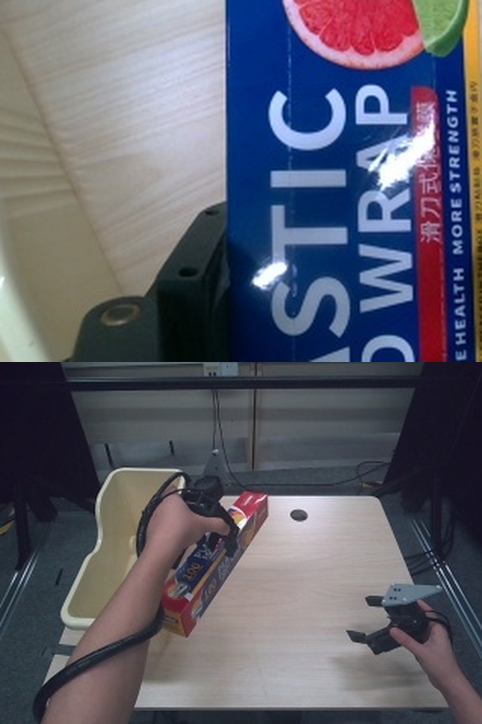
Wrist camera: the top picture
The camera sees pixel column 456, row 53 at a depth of eight centimetres.
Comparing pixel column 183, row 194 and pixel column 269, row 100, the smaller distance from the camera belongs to pixel column 269, row 100.
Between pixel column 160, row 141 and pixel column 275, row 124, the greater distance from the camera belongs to pixel column 160, row 141.
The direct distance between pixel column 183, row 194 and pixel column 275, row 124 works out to twenty-three centimetres.
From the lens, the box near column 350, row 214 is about eight centimetres away.
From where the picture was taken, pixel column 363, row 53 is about nine centimetres away.
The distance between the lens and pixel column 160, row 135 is thirty-one centimetres.
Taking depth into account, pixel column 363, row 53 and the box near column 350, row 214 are three centimetres apart.
